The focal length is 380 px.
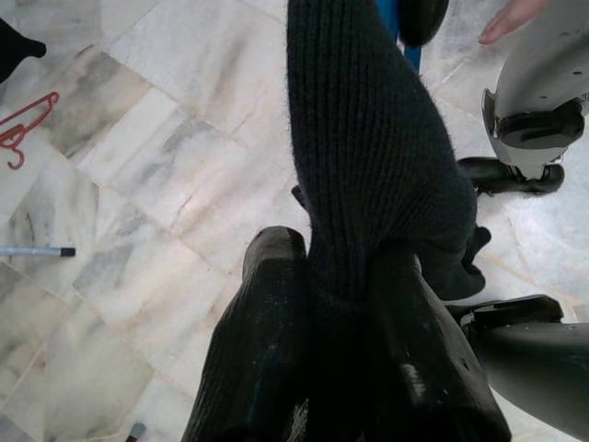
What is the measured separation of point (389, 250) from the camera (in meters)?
0.076

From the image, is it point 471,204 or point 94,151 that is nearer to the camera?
point 471,204

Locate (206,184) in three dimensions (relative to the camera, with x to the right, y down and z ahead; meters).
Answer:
(-0.213, -0.083, 0.865)

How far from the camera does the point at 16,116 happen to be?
1083 millimetres

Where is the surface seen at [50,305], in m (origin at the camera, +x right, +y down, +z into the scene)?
(-0.620, 0.214, 0.919)

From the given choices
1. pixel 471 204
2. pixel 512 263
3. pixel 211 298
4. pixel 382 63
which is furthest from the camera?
pixel 211 298

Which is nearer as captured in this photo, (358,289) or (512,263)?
(358,289)

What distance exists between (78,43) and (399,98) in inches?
51.24

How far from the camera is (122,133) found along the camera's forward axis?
96.2 centimetres

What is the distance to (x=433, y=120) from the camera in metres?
0.071

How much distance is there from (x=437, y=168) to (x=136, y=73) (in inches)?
43.20

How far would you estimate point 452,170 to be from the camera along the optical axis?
0.261 ft

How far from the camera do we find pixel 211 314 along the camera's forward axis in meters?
0.797

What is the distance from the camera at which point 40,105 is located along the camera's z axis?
1.065 m

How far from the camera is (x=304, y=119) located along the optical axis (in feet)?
0.205

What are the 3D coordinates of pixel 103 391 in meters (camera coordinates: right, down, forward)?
(-0.441, 0.391, 0.835)

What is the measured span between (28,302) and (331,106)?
3.747 feet

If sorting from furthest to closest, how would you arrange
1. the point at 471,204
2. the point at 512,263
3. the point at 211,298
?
1. the point at 211,298
2. the point at 512,263
3. the point at 471,204

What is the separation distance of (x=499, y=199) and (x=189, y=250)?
0.656 m

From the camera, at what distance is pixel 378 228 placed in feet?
0.237

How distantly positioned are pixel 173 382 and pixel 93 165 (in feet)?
1.941

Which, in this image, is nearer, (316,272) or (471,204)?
(316,272)

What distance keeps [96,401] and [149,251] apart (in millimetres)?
356
